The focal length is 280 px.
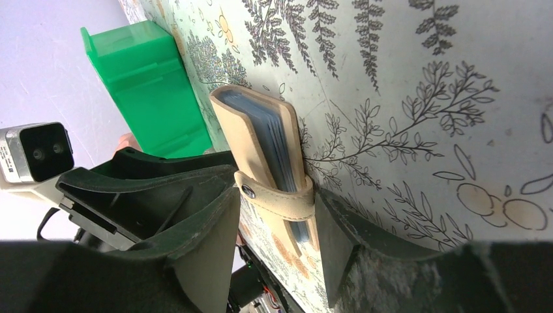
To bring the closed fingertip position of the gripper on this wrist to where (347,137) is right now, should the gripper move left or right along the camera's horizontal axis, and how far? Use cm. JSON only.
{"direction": "right", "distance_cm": 2.7}

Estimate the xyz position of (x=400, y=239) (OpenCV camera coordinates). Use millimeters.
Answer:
(35, 23, 82)

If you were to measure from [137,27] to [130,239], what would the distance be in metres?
0.26

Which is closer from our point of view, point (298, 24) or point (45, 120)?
point (298, 24)

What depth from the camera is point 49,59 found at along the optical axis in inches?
22.98

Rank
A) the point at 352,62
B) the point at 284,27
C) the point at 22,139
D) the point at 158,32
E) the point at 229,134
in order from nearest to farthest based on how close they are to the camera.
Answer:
the point at 352,62
the point at 284,27
the point at 229,134
the point at 22,139
the point at 158,32

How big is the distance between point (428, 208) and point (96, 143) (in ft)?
2.40

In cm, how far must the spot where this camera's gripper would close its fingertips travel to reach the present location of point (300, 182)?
1.4

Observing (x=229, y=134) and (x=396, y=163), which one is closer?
(x=396, y=163)

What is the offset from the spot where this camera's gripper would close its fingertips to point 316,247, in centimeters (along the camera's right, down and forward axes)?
(2.6, 4.1, 4.2)

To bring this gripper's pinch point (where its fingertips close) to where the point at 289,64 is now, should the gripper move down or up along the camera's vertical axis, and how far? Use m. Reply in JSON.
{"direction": "up", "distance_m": 0.059}

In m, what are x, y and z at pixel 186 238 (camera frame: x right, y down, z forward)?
(-0.026, 0.023, 0.080)

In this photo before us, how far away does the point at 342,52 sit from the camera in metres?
0.09

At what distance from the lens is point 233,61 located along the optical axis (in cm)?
17.4

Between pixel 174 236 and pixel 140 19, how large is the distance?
46.8cm

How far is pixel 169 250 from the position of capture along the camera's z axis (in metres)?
0.07

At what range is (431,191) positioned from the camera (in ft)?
0.27

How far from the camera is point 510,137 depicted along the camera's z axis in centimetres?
5.8

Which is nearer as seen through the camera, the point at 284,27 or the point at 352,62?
the point at 352,62

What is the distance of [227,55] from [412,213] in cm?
14.2

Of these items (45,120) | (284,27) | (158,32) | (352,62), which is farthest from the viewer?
(45,120)

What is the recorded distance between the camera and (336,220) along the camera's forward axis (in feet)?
0.33

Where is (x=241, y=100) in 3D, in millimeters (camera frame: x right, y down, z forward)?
(-22, -34, 163)

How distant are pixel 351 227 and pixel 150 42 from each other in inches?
10.87

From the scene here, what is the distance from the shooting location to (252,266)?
0.53m

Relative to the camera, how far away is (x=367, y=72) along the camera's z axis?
0.275ft

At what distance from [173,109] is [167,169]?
0.318ft
